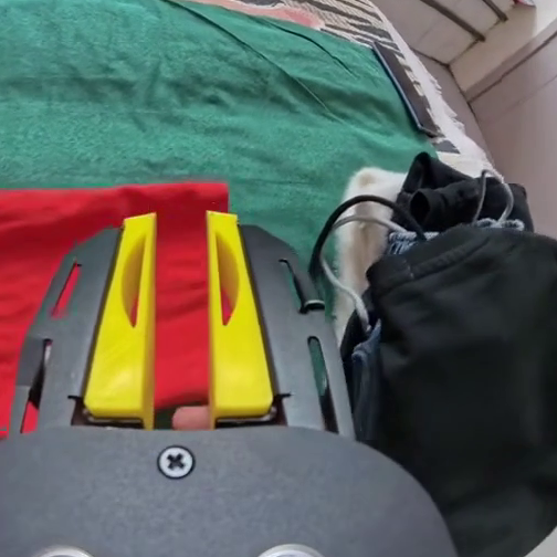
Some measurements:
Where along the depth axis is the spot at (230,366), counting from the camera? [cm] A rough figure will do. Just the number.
7

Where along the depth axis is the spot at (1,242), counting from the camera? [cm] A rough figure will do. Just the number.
16

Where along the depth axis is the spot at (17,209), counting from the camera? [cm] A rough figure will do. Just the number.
17

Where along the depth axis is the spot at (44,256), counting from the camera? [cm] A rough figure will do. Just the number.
19

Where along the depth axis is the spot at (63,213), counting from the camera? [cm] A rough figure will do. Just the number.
19

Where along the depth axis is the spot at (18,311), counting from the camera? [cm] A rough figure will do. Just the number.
17

